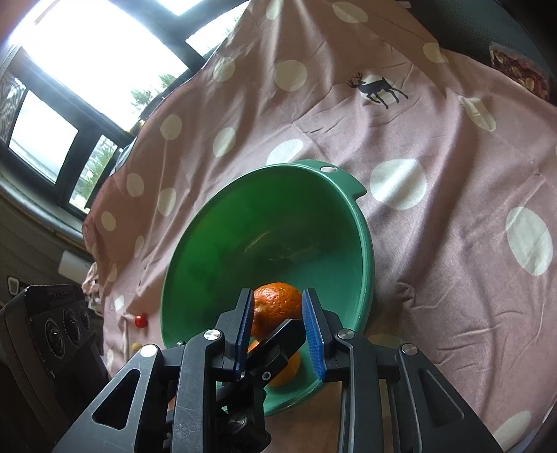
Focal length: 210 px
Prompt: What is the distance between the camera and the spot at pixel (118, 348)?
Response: 37.6 centimeters.

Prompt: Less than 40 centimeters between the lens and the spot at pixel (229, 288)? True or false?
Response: True.

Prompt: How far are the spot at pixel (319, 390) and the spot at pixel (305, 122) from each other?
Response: 36.7 centimeters.

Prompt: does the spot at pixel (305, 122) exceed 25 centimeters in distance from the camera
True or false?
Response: True.

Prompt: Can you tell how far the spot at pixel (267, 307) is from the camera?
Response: 13.4 centimeters.

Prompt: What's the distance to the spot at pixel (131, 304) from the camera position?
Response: 36.8 centimeters.

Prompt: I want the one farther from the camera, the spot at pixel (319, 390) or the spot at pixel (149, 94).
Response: The spot at pixel (149, 94).

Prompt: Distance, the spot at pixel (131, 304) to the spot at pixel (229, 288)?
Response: 29.2 centimeters.

